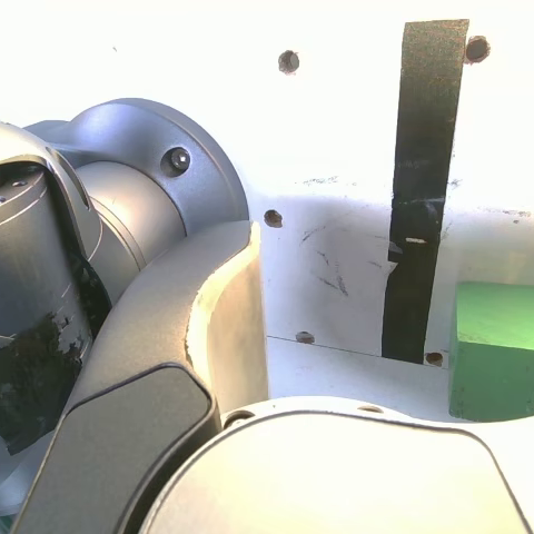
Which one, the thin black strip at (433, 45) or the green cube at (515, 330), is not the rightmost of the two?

The thin black strip

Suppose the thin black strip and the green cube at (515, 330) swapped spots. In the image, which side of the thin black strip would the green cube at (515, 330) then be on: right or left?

Left

